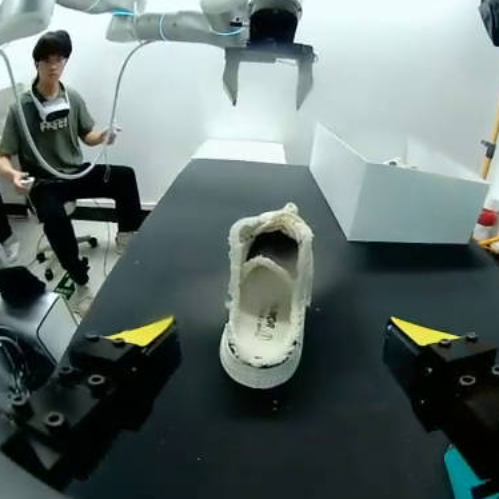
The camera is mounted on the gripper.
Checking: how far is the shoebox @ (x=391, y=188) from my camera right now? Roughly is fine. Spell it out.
Seventeen inches

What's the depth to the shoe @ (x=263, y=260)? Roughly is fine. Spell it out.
Eleven inches

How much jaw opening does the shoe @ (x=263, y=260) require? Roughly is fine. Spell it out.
Three inches

